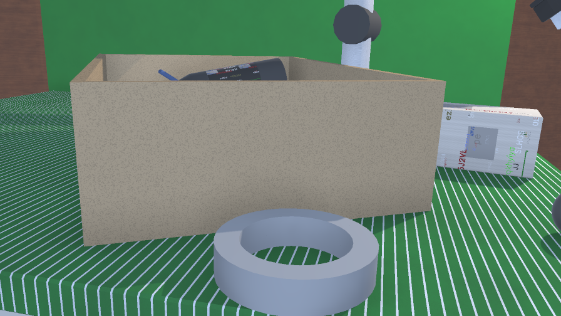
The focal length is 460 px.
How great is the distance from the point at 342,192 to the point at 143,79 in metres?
0.422

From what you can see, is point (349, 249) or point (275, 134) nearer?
point (349, 249)

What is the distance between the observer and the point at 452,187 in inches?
19.81

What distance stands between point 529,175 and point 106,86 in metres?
0.474

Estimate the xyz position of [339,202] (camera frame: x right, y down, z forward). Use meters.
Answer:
(0.051, 0.038, 0.401)

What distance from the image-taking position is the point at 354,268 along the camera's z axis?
273mm

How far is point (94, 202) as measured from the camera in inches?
13.26

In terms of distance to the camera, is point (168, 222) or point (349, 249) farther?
point (168, 222)

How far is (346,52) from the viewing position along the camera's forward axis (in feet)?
2.544

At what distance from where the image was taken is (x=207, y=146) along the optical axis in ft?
1.155

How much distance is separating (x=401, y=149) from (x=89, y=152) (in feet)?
0.829

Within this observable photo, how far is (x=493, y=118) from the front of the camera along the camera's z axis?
54.7cm

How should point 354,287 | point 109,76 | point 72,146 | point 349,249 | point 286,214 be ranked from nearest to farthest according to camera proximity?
1. point 354,287
2. point 349,249
3. point 286,214
4. point 72,146
5. point 109,76

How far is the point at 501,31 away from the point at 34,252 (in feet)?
2.991

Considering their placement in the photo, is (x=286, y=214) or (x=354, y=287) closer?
(x=354, y=287)

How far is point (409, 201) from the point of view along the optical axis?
1.391 ft

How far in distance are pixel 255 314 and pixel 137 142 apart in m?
0.150

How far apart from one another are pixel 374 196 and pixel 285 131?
0.105 metres

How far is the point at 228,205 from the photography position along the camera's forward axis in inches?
14.55

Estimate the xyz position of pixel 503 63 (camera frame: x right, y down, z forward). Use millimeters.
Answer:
(450, -190, 937)

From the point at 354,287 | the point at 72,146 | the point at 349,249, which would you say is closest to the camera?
the point at 354,287

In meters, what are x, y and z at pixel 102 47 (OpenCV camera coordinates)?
(-0.428, -0.265, 1.120)

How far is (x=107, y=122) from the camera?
0.325 meters
